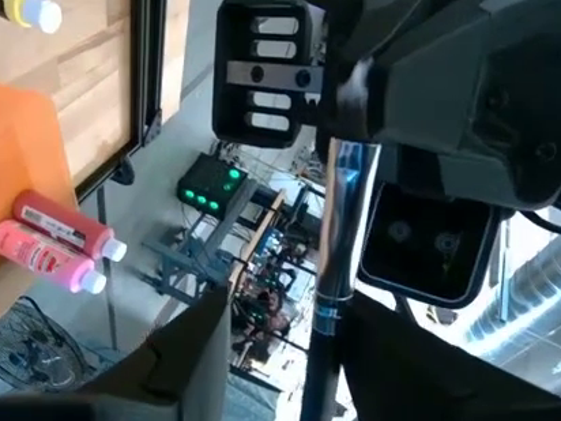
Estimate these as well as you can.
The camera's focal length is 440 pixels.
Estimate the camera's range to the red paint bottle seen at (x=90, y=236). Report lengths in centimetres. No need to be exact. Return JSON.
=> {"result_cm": 60}
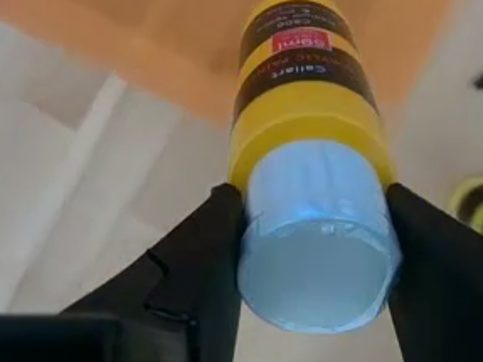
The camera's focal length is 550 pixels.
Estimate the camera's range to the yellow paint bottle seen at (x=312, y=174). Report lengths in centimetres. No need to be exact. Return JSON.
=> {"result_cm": 9}
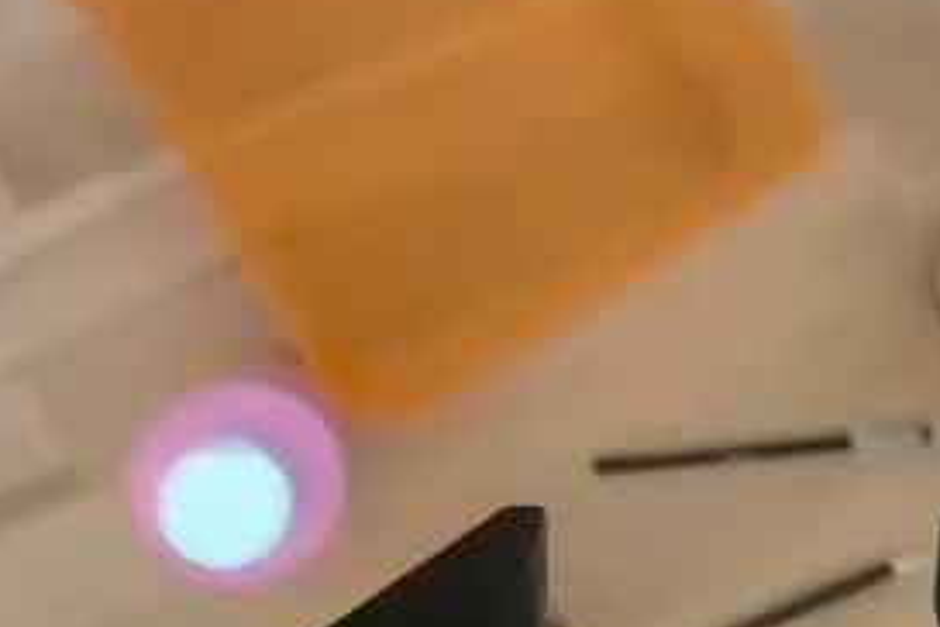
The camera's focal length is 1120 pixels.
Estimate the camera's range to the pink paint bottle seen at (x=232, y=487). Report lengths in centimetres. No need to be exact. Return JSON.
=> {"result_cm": 24}
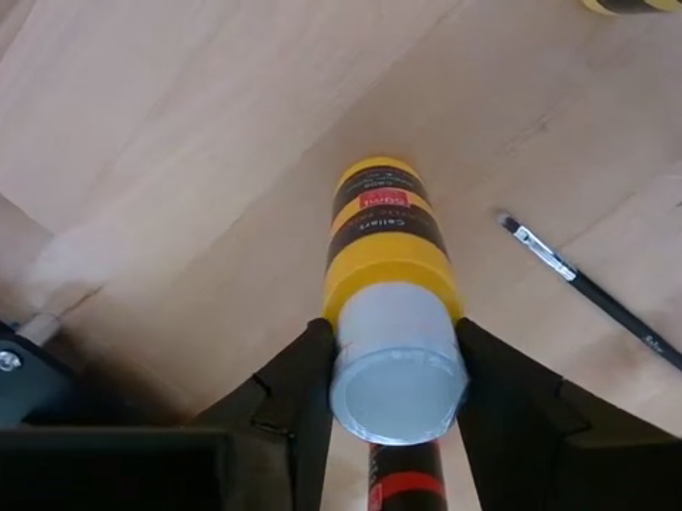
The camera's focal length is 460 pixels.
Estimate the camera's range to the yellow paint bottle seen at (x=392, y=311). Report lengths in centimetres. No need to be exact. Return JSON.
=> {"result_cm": 9}
